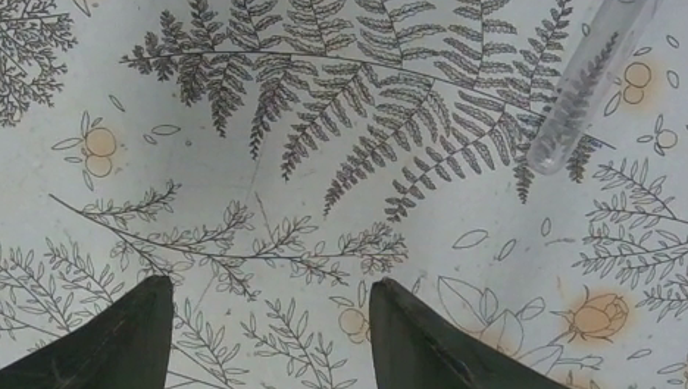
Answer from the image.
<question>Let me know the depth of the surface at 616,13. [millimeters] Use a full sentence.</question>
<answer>The surface at 616,13 sits 213 mm from the camera.</answer>
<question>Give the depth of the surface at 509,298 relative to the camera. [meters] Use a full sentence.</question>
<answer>The z-distance from the camera to the surface at 509,298 is 0.230 m.</answer>
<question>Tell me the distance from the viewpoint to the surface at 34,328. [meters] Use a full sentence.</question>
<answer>The surface at 34,328 appears at a camera distance of 0.211 m.</answer>
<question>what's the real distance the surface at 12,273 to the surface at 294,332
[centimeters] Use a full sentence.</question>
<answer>The actual distance between the surface at 12,273 and the surface at 294,332 is close to 10.0 cm.</answer>
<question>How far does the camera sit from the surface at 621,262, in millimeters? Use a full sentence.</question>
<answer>The distance between the lens and the surface at 621,262 is 232 mm.</answer>
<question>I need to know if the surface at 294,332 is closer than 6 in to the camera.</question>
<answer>Nope.</answer>
